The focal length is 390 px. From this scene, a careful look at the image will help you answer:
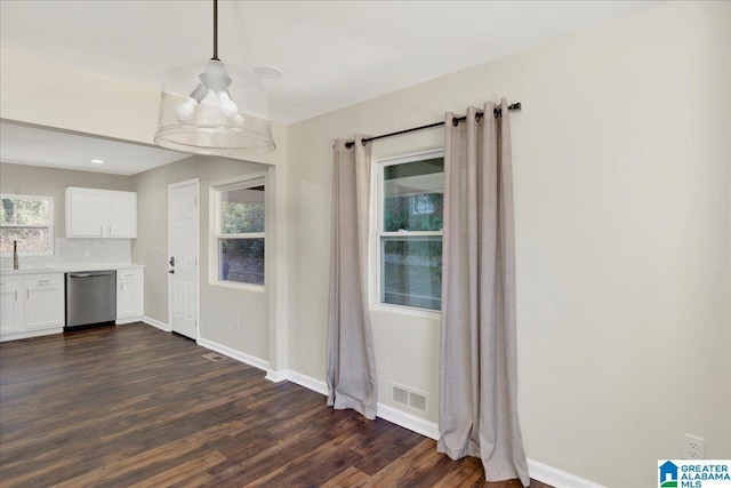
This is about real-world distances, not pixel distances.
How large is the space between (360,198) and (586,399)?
194 cm

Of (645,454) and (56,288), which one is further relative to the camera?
(56,288)

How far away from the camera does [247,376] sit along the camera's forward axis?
12.8 ft

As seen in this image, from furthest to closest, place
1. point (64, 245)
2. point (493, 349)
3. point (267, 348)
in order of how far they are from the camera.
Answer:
point (64, 245)
point (267, 348)
point (493, 349)

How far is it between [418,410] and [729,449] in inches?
65.8

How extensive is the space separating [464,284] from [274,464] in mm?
1630

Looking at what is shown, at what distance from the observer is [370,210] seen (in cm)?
312

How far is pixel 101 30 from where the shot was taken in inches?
81.3

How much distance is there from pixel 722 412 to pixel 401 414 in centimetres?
184

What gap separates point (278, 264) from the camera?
148 inches

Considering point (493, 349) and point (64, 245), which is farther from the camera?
point (64, 245)

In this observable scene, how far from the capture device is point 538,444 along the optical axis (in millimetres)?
2254

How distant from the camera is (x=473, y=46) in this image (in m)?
2.26

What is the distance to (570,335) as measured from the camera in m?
2.14

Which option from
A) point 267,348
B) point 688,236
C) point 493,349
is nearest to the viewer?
point 688,236

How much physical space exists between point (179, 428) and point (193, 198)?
318 centimetres

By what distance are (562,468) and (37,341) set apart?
20.7 feet

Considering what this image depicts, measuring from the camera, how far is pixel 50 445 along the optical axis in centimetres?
260

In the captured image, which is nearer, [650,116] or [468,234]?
[650,116]

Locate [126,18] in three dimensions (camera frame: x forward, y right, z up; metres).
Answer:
(1.96, -1.21, 1.14)

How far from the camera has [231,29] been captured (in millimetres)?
2053

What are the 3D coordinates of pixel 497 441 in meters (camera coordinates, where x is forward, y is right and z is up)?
(2.31, 0.79, -1.18)

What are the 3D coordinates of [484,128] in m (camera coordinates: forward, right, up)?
(2.33, 0.72, 0.69)
